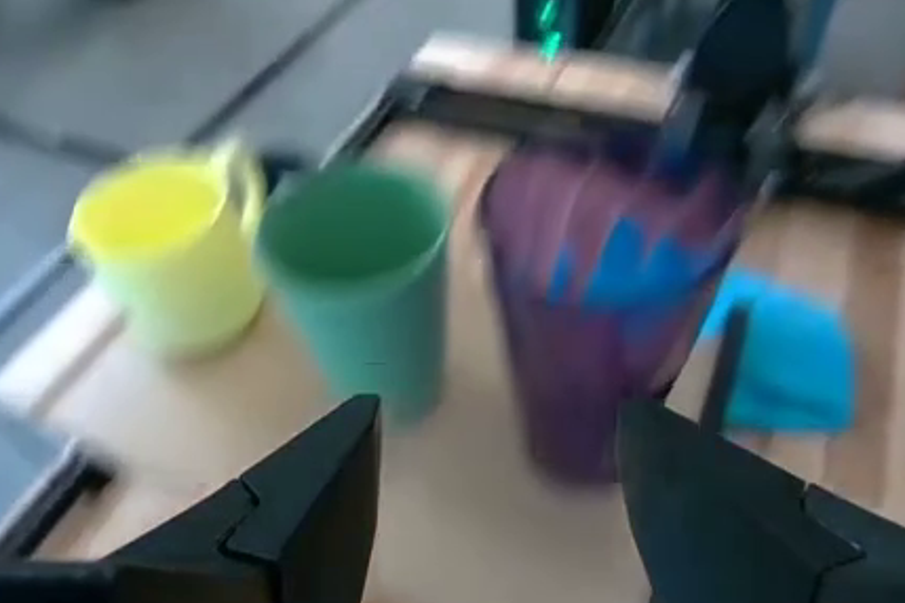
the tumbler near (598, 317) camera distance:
22cm
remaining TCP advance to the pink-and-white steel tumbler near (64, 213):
Can't see any pink-and-white steel tumbler
